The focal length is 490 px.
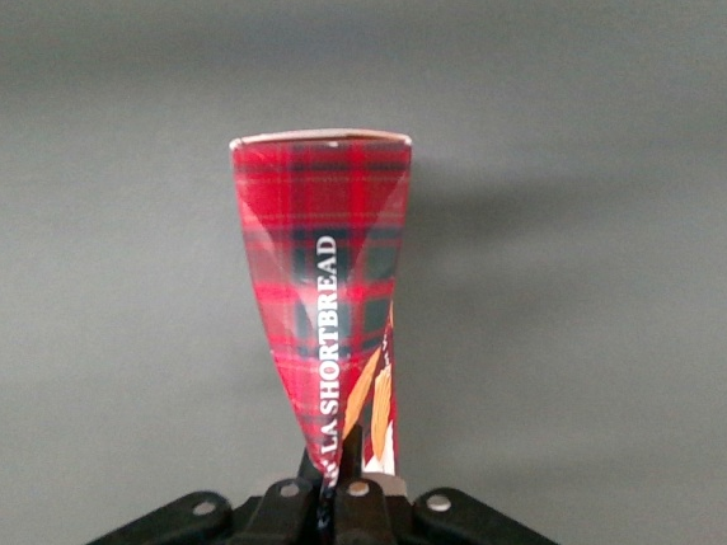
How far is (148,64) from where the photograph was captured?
0.882 ft

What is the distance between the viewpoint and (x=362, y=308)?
11.6 centimetres

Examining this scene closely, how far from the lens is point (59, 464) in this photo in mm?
316

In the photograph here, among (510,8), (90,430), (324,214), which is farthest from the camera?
(90,430)

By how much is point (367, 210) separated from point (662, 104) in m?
0.240

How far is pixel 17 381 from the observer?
0.305 m

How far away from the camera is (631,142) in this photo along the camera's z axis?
10.78 inches

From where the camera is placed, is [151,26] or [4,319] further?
[4,319]

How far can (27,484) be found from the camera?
0.320 m

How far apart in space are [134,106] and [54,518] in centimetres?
27.4

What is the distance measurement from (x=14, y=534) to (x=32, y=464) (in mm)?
56

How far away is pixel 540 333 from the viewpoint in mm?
296

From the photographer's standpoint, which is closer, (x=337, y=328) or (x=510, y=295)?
(x=337, y=328)

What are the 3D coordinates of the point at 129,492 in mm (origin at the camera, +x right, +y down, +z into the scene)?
(-155, 145, 320)

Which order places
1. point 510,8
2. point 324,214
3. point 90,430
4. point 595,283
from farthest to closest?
point 90,430
point 595,283
point 510,8
point 324,214

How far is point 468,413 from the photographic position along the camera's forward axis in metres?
0.307

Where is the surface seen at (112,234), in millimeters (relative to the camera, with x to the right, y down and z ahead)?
(-146, -22, 287)

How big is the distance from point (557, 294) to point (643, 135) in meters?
0.099

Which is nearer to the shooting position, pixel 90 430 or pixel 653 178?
pixel 653 178

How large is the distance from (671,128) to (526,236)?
3.82 inches

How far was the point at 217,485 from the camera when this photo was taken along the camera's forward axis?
31.8 centimetres

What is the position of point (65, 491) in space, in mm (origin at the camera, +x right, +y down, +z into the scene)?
(-197, 144, 320)

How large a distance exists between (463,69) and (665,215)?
0.143 meters
